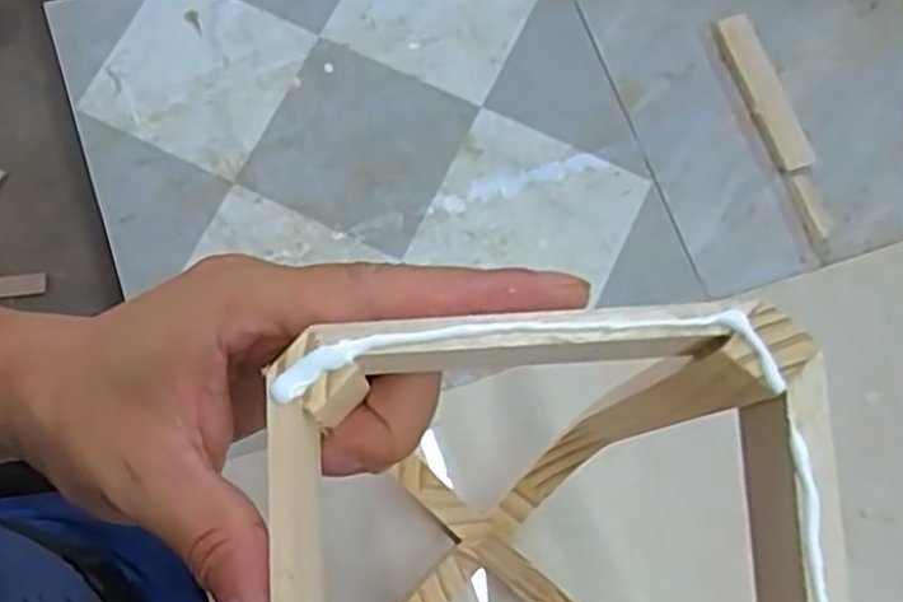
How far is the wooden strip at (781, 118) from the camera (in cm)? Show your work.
Edges: (727, 17), (830, 236)
Real size ≈ 13.7 cm
Apparent size = √((830 − 727)² + (236 − 17)²) = 242 px
Focal length ≈ 850 px
Depth = focal length × real size / apparent size = 850 × 13.7 / 242 = 48.1 cm
